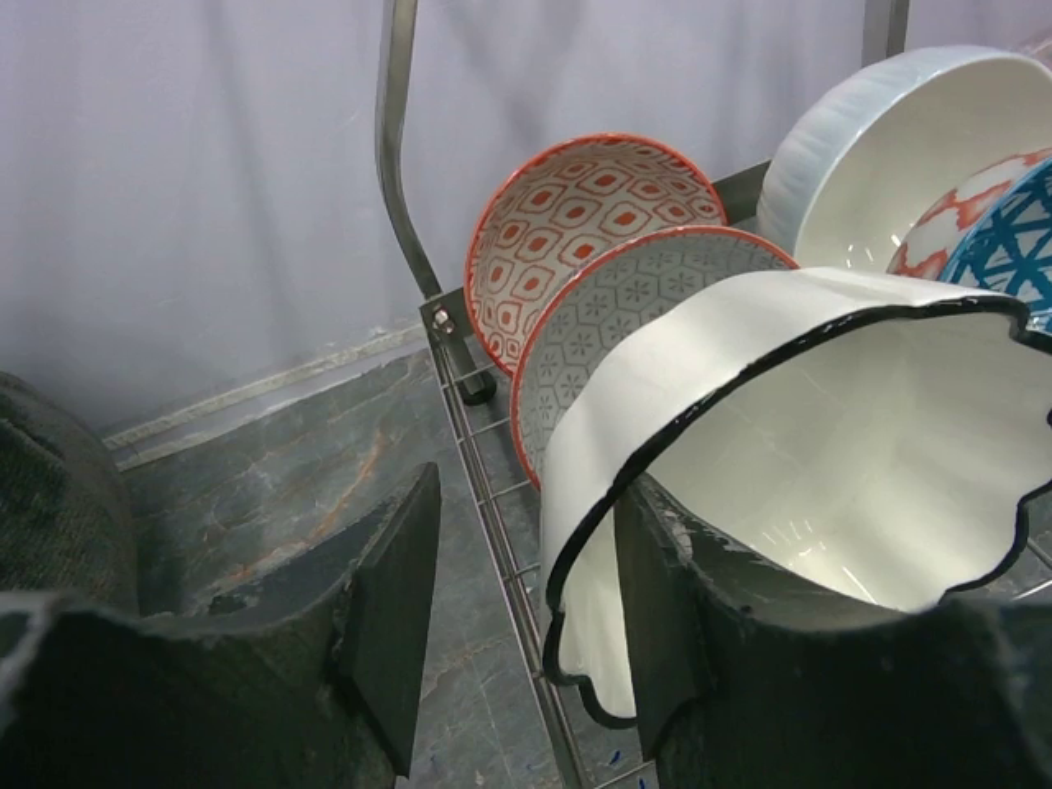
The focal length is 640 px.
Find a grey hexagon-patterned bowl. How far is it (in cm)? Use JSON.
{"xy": [633, 283], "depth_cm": 20.5}
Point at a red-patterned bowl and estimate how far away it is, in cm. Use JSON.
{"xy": [597, 193], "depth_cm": 30.0}
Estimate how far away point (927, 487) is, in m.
0.186
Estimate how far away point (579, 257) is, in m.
0.318
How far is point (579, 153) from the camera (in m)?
0.261
